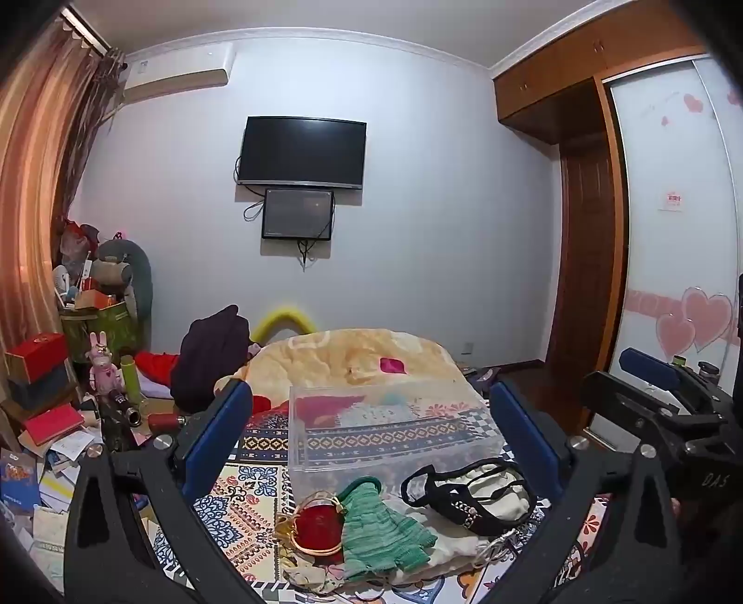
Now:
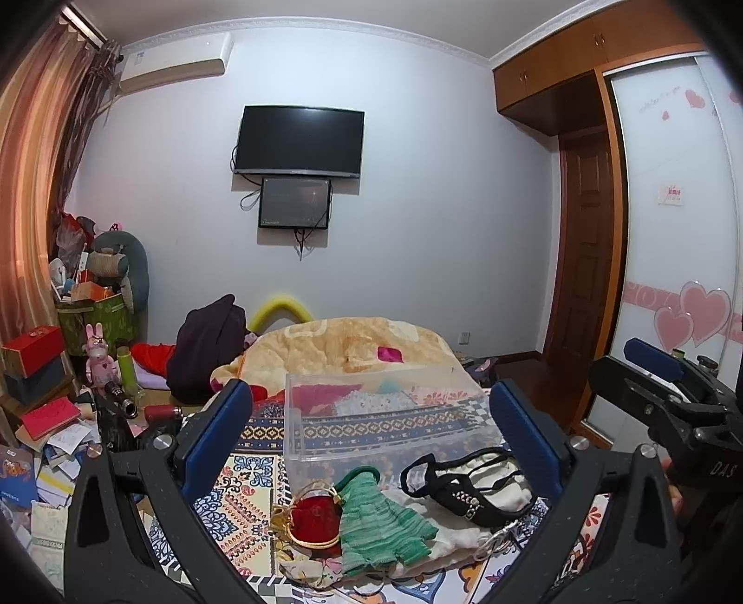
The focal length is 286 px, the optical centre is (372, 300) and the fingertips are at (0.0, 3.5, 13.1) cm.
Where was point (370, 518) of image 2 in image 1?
[372, 527]
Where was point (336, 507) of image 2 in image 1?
[339, 516]
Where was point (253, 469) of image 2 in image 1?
[257, 478]
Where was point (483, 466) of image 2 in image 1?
[482, 477]
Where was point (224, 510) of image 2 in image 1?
[229, 518]
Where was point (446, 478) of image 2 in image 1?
[445, 488]
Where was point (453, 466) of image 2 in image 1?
[453, 477]
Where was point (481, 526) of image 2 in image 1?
[479, 535]
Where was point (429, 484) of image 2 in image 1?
[429, 494]
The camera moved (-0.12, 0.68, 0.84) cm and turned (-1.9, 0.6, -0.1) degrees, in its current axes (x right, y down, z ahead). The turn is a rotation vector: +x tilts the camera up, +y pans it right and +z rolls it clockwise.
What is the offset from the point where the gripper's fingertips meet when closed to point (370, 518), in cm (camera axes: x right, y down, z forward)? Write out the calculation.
Match in image 1: (372, 527)
Lens distortion: too large to triangulate
Depth by eye ≈ 18.8 cm
Right of the camera ≈ -0.1 cm
Down from the camera ≈ 18.3 cm
From the fingertips = (right, down, depth) - fingertips = (-0.1, 18.3, 18.8) - (0.0, 3.5, 13.1) = (-0.1, 14.8, 5.7) cm
Would closing now pinch that exact spot? no
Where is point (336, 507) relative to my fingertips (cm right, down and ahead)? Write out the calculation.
Match in image 1: (339, 516)
Lens distortion: too large to triangulate
Depth by eye ≈ 21.4 cm
Right of the camera ≈ -3.3 cm
Down from the camera ≈ 19.4 cm
From the fingertips = (right, down, depth) - fingertips = (-3.3, 19.4, 21.4) - (0.0, 3.5, 13.1) = (-3.3, 15.9, 8.3) cm
Would closing now pinch that exact spot? no
